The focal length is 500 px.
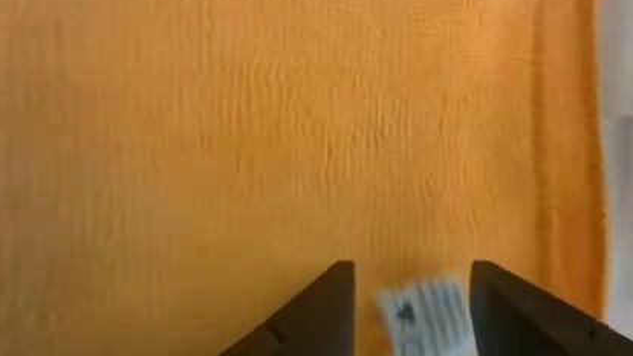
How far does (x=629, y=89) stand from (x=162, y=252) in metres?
0.151

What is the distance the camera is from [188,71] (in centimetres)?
10.5

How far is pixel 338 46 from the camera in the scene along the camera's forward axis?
115 millimetres

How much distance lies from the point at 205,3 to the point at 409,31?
0.048 meters

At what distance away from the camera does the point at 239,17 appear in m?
0.107

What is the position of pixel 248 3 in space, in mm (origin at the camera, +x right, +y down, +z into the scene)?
(-14, -36, 107)

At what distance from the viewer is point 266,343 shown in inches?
2.68

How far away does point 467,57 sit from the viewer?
13.0 cm

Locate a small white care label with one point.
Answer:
(425, 326)

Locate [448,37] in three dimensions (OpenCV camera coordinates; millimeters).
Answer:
(34, -36, 127)

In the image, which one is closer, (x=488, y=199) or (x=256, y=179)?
(x=256, y=179)

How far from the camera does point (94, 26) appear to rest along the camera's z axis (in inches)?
3.86

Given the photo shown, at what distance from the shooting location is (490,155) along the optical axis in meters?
0.136

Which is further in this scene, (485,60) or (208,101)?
(485,60)

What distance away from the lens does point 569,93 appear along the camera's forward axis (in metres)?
0.143

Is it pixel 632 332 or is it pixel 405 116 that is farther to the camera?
pixel 632 332
